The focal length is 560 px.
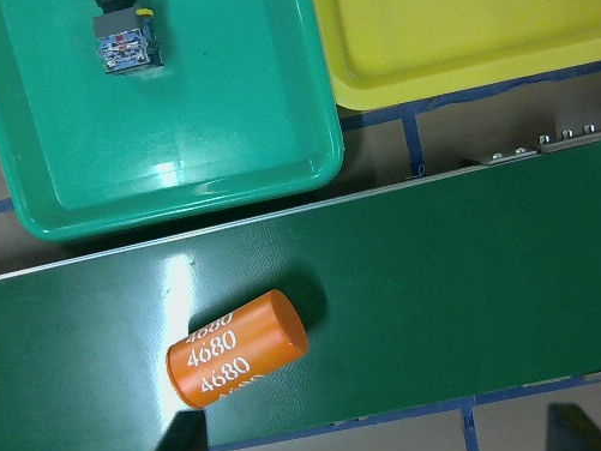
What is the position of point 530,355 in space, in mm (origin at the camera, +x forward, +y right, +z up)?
(361, 152, -86)

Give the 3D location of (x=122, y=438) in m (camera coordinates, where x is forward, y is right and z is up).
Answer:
(0.404, -0.125, -0.151)

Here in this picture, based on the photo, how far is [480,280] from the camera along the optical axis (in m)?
0.36

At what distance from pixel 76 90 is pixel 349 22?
211 mm

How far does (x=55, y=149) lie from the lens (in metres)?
0.44

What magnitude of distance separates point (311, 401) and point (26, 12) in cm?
35.0

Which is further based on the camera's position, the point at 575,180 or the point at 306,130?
the point at 306,130

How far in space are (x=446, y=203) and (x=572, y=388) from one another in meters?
0.21

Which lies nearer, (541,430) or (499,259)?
(499,259)

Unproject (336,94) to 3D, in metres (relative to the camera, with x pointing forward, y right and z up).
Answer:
(0.385, 0.025, 0.091)

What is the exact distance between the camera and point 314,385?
1.258 ft

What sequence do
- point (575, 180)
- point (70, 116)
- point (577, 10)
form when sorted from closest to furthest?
point (575, 180) → point (577, 10) → point (70, 116)

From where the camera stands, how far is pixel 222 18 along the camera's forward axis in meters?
0.41

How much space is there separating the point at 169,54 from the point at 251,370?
0.23m

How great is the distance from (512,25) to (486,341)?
223mm

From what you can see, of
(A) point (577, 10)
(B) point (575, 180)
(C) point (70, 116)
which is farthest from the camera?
(C) point (70, 116)

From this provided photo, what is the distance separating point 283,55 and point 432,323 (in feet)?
0.71

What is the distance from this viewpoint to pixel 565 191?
34.1 cm

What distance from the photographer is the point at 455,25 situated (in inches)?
15.48

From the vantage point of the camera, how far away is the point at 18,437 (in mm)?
412

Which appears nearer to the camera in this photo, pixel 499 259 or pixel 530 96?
pixel 499 259

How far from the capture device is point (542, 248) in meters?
0.35

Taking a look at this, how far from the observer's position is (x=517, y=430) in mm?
447
